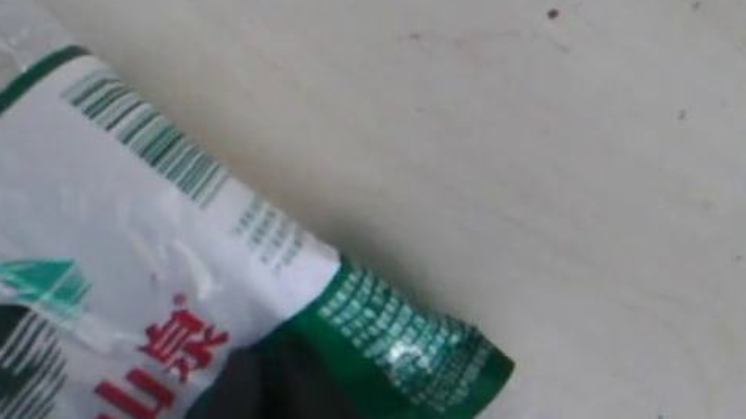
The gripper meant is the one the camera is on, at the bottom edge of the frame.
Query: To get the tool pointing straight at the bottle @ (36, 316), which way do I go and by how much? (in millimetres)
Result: Left: 33 millimeters and up: 19 millimeters.
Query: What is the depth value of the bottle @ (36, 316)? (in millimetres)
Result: About 107 millimeters.
